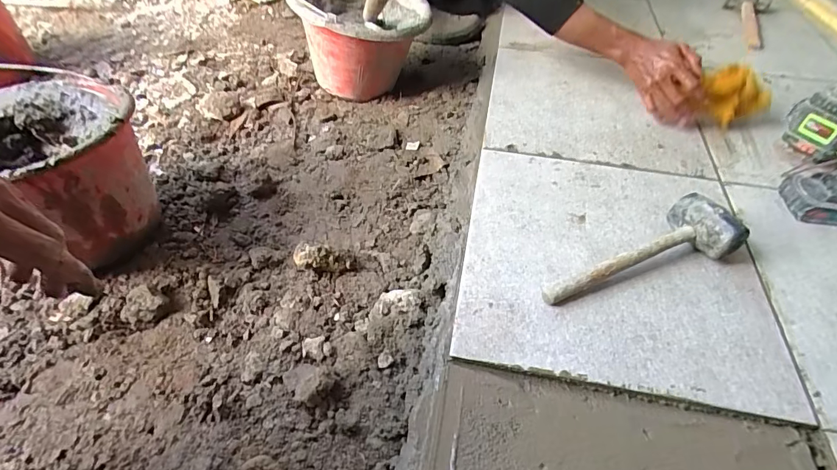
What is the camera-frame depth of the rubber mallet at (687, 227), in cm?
55.3
